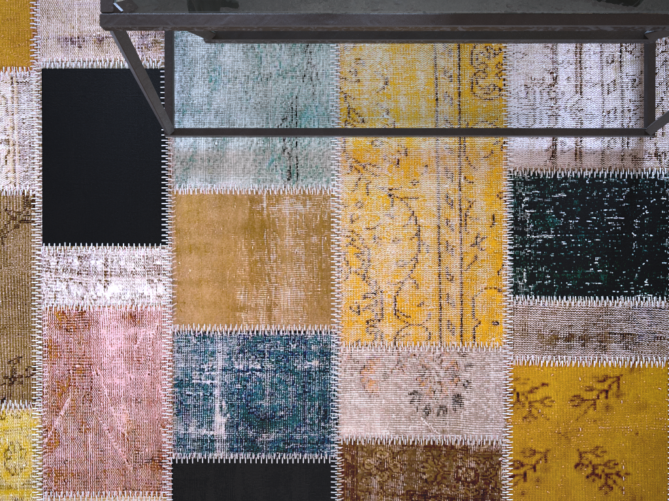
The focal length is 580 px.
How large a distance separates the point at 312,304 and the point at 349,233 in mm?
141

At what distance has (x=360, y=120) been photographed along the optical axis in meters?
1.02

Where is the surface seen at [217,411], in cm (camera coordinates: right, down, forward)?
(-21, 28, 102)

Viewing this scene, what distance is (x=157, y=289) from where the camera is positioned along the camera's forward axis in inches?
40.1

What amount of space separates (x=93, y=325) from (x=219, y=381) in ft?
0.80

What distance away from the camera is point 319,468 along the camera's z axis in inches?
40.3

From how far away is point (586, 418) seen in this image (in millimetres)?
1022

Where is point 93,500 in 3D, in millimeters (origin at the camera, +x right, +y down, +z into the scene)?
(-425, 435, 1022)

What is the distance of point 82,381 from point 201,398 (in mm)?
212

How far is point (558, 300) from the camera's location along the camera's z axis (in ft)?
3.35

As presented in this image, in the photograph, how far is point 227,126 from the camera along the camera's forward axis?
1019 mm

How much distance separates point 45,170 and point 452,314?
0.76 metres

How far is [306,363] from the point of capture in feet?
3.35

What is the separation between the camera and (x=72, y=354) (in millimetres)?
1021

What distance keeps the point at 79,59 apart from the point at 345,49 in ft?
1.53

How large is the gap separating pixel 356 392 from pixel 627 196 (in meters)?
0.59

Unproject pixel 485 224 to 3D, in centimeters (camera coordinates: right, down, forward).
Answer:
(27, -5, 102)

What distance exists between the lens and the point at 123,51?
26.8 inches
